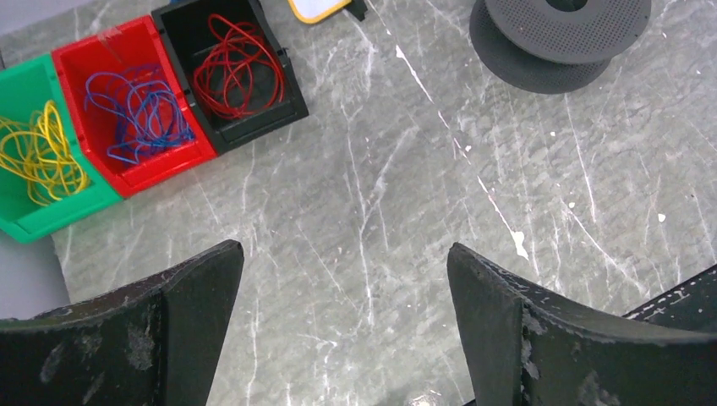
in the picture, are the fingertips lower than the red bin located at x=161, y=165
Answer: Yes.
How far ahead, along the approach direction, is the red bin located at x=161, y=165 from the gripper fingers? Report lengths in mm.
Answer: About 220 mm along the axis.
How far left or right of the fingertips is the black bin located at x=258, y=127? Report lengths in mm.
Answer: Approximately 117 mm to the left.
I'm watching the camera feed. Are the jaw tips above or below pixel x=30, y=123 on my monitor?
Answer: In the image, the jaw tips are below pixel x=30, y=123.
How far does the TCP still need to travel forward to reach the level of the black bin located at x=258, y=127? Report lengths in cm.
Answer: 27.0 cm in the pointing direction.
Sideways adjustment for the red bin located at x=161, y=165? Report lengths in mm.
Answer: About 225 mm to the left, I think.
